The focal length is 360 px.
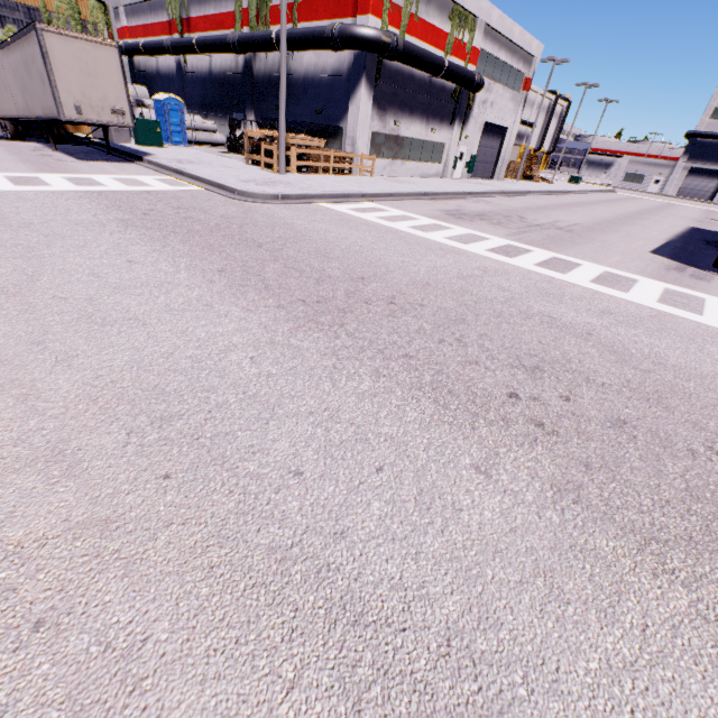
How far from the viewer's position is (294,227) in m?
9.82

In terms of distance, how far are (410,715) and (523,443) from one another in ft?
7.82

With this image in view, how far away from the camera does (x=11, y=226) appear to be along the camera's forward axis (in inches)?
277

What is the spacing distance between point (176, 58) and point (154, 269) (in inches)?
1495

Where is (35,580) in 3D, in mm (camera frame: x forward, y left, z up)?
(2012, 1814, -1242)

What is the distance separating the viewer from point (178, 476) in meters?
2.70

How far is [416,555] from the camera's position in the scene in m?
2.40

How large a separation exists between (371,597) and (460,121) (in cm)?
3401

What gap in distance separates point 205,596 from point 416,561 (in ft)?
4.25

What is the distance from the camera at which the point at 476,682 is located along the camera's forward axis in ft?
6.12

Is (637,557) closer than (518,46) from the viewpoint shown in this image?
Yes

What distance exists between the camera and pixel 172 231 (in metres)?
8.05

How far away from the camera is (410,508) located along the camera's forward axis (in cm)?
270

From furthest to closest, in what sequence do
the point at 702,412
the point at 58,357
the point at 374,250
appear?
the point at 374,250, the point at 702,412, the point at 58,357

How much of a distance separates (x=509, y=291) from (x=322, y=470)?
20.0 ft

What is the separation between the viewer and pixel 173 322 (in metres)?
4.63

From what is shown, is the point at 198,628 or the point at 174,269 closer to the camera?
the point at 198,628

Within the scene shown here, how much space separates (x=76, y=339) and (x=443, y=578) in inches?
174

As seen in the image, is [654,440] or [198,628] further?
[654,440]

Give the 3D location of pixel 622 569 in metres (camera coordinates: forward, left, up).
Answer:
(2.50, -1.83, -1.46)

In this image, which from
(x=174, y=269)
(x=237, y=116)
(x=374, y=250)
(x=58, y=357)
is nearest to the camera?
(x=58, y=357)

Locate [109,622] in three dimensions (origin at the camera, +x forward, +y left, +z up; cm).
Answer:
(189, 132, -139)

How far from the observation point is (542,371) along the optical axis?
4715 millimetres
